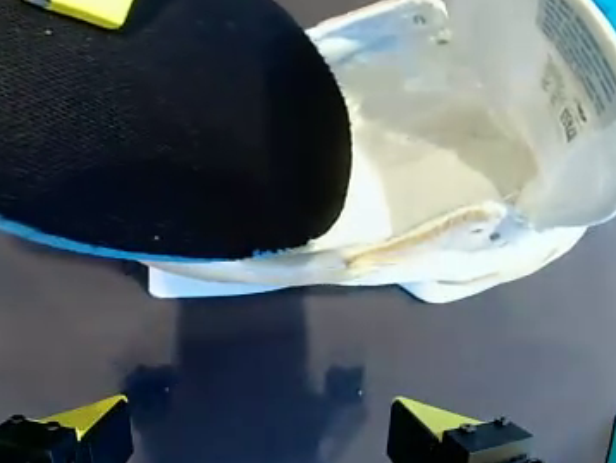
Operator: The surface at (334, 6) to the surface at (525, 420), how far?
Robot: About 33.2 cm.
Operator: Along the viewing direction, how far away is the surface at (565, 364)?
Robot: About 22.2 cm.
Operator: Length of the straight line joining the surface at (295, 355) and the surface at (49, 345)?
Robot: About 14.7 cm.
